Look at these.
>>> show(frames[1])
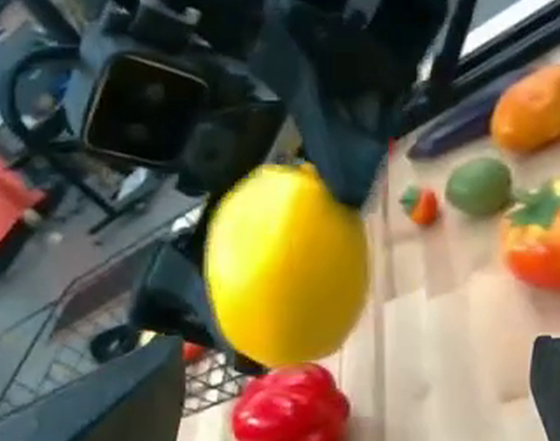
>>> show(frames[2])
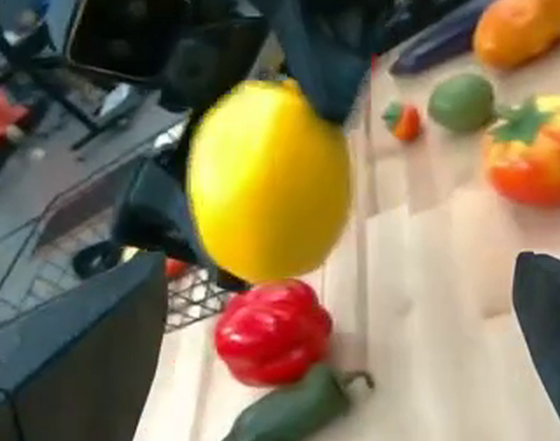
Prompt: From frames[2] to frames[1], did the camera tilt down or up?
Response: up

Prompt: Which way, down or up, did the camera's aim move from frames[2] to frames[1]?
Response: up

